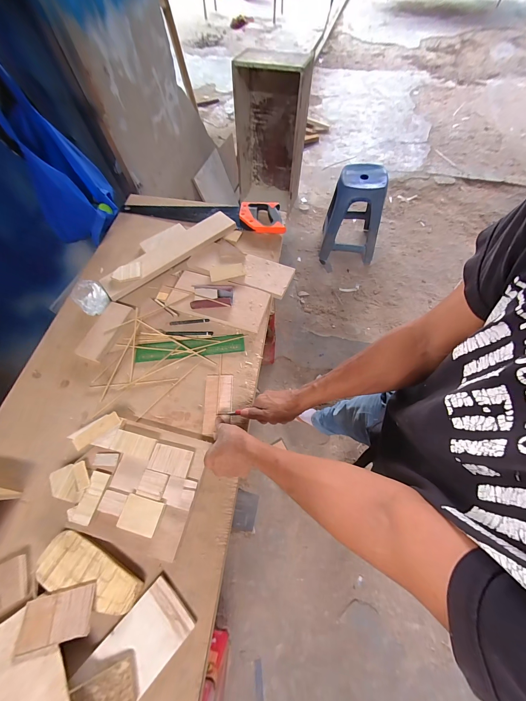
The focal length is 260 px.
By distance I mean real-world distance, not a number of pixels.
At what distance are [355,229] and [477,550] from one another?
2076 mm

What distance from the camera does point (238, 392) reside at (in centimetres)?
57.3

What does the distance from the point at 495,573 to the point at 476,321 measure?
0.733ft

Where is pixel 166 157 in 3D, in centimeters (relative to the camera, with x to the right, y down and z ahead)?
(-46.8, -93.3, 125.6)

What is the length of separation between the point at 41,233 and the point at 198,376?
0.77 m

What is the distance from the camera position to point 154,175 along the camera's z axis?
121.6 cm

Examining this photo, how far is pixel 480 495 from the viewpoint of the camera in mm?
224

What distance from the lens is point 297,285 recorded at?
1690 millimetres

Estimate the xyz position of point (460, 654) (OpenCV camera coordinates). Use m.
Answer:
(0.125, 0.193, 0.165)

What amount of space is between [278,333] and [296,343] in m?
0.12

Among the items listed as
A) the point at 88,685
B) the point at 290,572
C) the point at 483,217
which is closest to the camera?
the point at 88,685

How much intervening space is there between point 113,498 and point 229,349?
359 mm

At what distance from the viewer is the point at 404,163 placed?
7.211ft

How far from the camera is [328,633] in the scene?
0.96 metres

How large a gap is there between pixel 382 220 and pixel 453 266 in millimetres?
606

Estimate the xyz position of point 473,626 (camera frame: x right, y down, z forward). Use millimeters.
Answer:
(129, 169, 159)

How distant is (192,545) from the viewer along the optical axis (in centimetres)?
44.9

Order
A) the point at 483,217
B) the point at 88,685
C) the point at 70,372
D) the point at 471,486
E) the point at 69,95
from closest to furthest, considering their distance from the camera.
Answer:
1. the point at 471,486
2. the point at 88,685
3. the point at 70,372
4. the point at 69,95
5. the point at 483,217

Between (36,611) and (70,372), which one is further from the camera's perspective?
(70,372)

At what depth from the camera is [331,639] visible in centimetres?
95.1

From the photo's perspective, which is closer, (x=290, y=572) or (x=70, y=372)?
(x=70, y=372)

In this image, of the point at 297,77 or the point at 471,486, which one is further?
the point at 297,77

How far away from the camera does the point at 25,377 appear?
0.57 m
